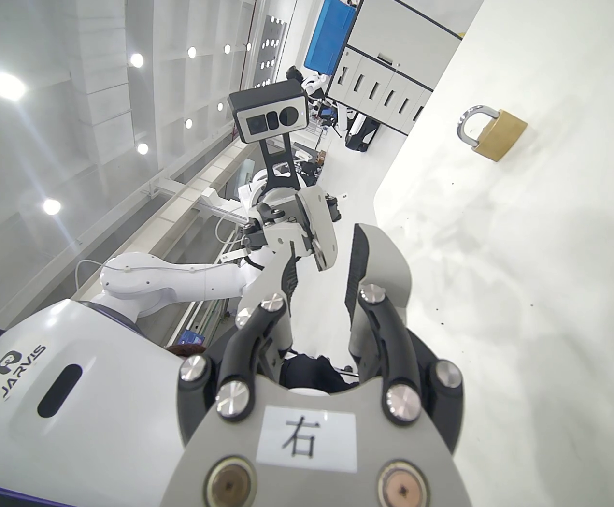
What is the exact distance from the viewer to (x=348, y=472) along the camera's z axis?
4.7cm

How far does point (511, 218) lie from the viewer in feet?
0.67

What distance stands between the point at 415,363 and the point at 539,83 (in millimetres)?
313

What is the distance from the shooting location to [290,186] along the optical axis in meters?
0.27

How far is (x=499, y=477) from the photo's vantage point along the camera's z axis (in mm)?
148

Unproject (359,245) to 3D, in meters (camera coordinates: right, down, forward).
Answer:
(0.026, -0.004, 0.113)

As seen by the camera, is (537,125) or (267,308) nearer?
(267,308)

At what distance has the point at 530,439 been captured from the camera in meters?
0.14

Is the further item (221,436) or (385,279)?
(385,279)

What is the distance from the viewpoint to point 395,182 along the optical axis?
49.0 centimetres

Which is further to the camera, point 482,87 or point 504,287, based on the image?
point 482,87

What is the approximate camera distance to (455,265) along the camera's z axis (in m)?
0.26

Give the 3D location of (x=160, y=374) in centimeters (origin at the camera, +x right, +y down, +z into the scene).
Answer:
(-24.2, 20.0, 37.9)

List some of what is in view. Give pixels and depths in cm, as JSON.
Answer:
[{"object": "white table", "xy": [529, 289], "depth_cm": 17.2}, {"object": "brass padlock", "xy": [490, 133], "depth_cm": 22.0}]

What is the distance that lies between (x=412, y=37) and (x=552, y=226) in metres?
2.02

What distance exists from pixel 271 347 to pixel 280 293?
2.1cm

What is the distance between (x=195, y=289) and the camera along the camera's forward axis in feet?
1.73

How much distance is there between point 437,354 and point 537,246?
5.49 inches
